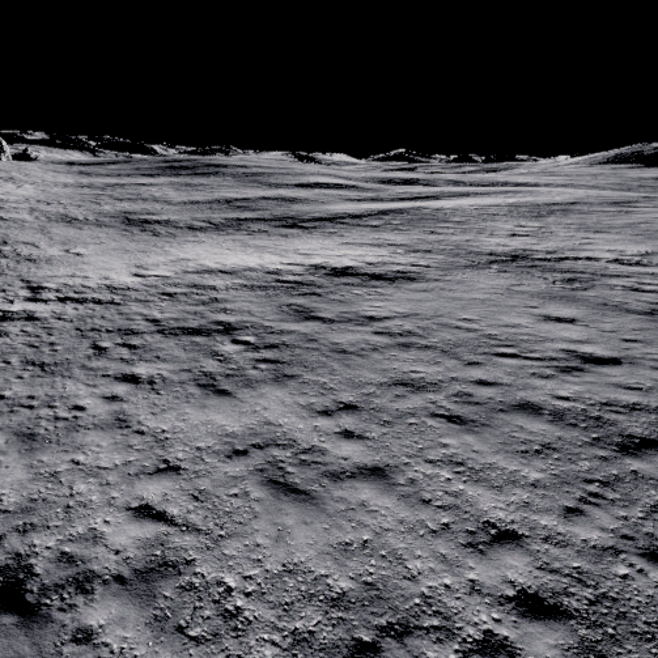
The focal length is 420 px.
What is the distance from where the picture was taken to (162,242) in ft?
96.6

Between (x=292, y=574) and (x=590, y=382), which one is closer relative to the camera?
(x=292, y=574)

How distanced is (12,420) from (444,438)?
9.56 meters

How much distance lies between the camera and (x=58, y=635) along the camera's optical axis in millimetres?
4955

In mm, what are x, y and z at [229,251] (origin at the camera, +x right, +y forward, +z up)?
(-6635, 27157, 5109)

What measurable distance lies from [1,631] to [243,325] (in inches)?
419

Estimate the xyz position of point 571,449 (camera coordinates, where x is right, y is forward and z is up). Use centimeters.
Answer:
(463, 851, -232)

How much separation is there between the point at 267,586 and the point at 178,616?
46.7 inches

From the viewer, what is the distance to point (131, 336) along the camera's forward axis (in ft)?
44.6

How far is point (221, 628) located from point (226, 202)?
4896 centimetres

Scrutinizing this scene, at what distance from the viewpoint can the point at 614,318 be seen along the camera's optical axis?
14.4 m

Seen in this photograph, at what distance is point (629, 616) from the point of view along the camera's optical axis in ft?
18.2

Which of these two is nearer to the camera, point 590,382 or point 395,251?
point 590,382

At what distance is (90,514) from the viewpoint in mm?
6651

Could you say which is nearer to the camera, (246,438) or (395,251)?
(246,438)

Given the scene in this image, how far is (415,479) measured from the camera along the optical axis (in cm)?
765

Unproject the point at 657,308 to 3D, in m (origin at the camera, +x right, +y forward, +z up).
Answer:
(10.98, 15.07, 0.71)

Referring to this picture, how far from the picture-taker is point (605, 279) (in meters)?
18.4

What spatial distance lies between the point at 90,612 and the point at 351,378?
7.32 metres

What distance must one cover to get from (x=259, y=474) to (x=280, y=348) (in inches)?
220

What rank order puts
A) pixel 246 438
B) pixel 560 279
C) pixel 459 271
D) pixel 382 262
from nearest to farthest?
1. pixel 246 438
2. pixel 560 279
3. pixel 459 271
4. pixel 382 262

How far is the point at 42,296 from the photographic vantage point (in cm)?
1754

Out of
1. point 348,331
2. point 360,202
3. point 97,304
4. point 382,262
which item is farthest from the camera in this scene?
point 360,202
